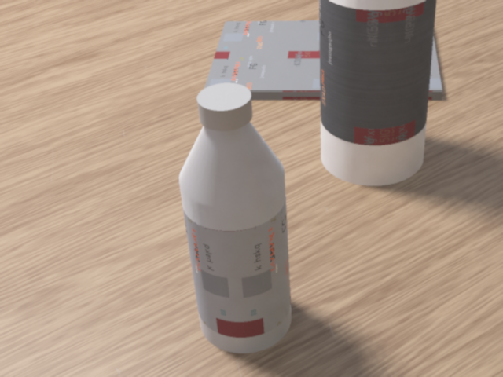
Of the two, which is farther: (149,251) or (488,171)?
(488,171)

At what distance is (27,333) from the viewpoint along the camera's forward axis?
1.764 ft

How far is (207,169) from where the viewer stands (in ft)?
1.438

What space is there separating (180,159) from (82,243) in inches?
5.02

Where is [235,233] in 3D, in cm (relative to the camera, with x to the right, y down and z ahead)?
(-0.9, 2.6, 45.0)

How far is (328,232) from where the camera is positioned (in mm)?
603

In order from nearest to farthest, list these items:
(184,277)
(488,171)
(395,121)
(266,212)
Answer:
(266,212) → (184,277) → (395,121) → (488,171)

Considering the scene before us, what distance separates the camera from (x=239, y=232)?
449mm

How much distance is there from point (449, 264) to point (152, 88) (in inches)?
14.71

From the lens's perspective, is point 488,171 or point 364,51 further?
point 488,171

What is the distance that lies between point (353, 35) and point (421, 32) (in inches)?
2.00

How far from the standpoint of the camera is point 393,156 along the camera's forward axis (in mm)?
630

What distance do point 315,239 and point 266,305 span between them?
0.119 metres

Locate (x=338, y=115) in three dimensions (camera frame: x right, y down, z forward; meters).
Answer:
(0.069, -0.058, 0.620)

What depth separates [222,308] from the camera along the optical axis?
0.489 metres

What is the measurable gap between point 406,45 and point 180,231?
22.3 cm

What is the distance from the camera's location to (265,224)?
45.3cm

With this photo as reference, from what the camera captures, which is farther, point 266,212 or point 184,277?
point 184,277

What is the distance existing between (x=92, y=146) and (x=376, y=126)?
0.876 feet

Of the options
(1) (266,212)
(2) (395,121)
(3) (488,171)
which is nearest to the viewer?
(1) (266,212)

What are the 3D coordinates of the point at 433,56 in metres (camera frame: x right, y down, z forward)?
(0.184, -0.133, 0.794)

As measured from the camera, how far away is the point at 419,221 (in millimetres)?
606

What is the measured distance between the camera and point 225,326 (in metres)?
0.499
